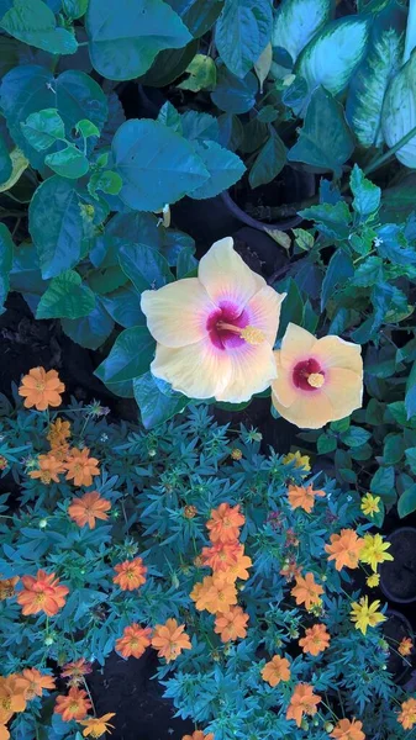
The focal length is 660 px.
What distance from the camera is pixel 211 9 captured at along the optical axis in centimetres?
94

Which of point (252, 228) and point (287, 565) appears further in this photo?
point (252, 228)

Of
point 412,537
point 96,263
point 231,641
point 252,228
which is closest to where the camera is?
point 96,263

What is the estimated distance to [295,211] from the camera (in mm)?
1268

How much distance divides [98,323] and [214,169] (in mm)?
310

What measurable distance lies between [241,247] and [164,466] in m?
0.46

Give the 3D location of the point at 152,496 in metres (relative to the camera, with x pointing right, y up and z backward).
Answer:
(-0.09, -0.20, -1.03)

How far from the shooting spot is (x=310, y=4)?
41.8 inches

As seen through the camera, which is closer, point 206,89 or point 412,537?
point 206,89

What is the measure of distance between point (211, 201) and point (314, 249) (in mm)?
257

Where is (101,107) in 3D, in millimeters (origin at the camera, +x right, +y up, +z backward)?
(-123, 303, -761)

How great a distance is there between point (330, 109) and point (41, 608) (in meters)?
0.85

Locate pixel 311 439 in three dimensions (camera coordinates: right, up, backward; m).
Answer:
(0.22, -0.15, -1.38)

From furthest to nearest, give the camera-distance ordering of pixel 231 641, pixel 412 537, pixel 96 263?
pixel 412 537
pixel 231 641
pixel 96 263

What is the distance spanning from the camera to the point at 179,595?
1033mm

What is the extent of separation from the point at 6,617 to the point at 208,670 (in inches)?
13.8

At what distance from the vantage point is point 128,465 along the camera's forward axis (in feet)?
3.69

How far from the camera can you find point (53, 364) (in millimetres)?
1371

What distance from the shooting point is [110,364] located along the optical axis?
859 millimetres

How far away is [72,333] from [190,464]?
0.28m

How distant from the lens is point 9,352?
1358 mm

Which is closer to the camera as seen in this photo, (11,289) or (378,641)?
(11,289)

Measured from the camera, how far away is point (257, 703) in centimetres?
108
